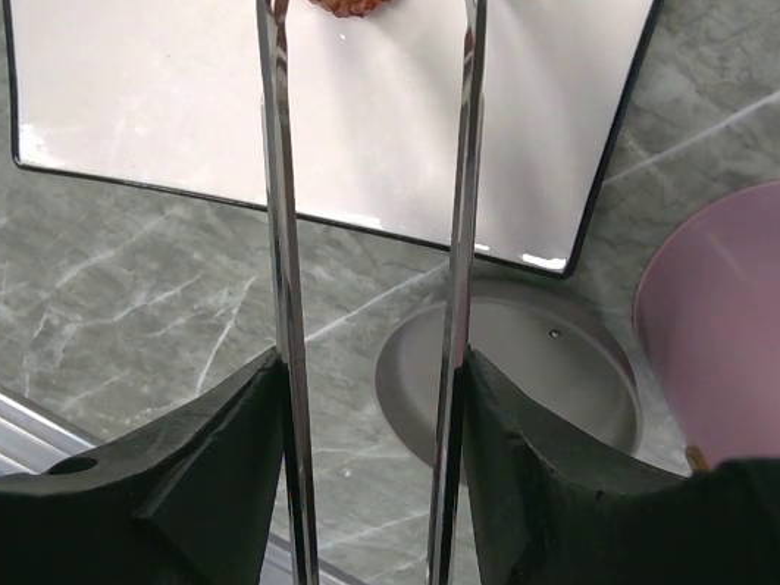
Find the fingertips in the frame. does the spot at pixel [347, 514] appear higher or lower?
lower
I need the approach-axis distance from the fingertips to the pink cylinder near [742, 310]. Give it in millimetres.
about 28 mm
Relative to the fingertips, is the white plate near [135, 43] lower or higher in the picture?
higher
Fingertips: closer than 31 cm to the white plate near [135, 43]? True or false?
true
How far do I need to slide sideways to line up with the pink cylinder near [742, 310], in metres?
right: 0.113 m
